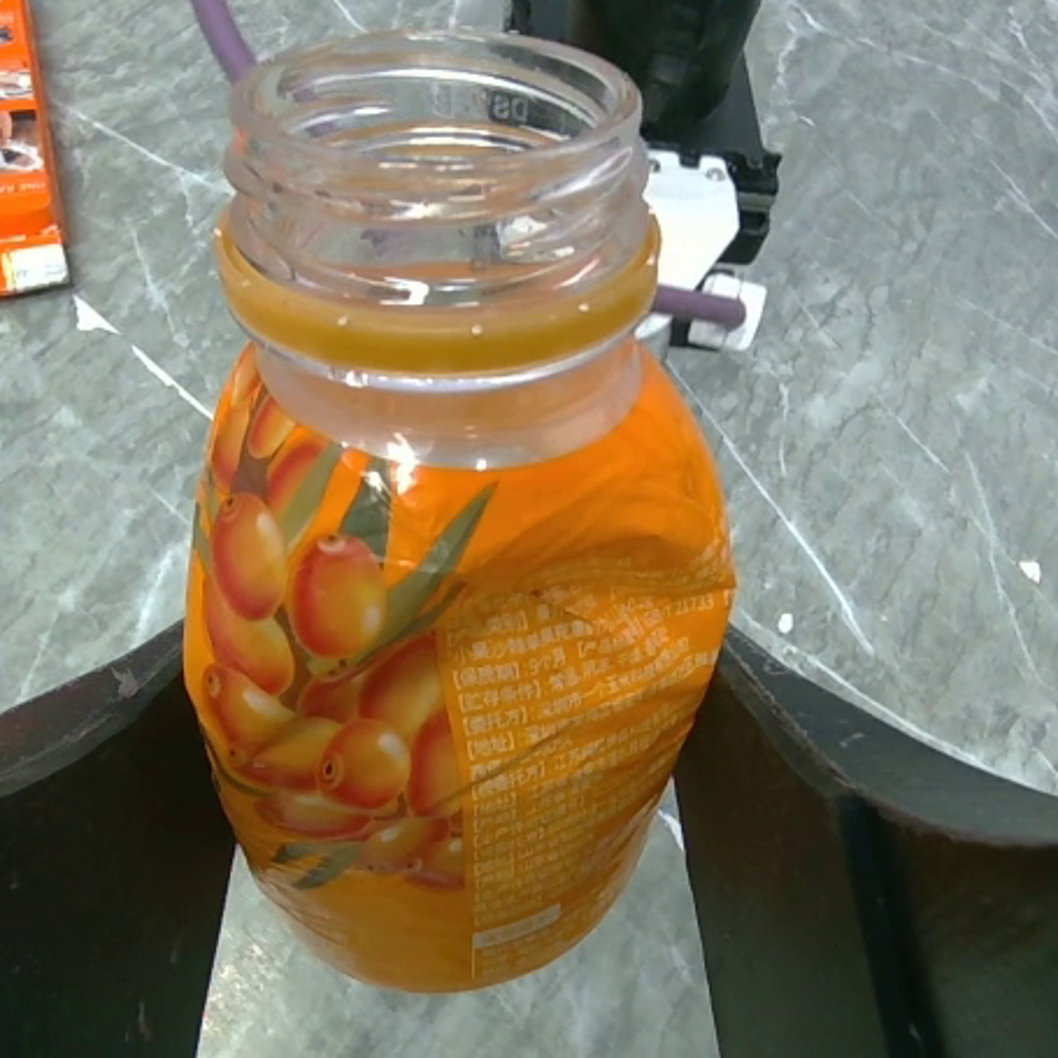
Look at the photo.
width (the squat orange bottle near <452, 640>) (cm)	5.7
